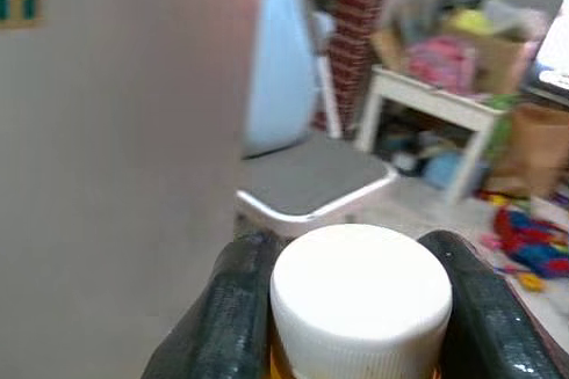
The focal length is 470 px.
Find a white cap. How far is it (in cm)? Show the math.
Position in the image: (362, 296)
Edge pixels: (275, 321), (446, 321)
Apparent size = 446 − 275 = 171 px
Physical size ≈ 2.5 cm
Distance = focal length × physical size ÷ apparent size = 470 × 2.5 ÷ 171 = 6.9 cm
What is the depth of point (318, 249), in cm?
7.9
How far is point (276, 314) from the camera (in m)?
0.070
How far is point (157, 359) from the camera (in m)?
0.062
